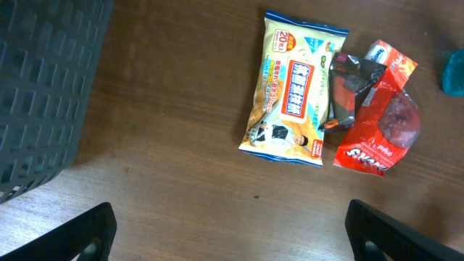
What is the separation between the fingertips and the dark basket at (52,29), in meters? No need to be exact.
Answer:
0.28 meters
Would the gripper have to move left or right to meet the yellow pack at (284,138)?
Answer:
right
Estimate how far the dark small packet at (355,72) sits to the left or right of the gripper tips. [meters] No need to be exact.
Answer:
right 0.19 meters
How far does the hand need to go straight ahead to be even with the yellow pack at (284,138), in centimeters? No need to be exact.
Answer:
25 centimeters
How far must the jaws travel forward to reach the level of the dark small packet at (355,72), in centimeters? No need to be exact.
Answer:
30 centimeters
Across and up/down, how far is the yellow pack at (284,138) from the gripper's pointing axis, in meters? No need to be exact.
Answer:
right 0.08 meters and down 0.10 meters
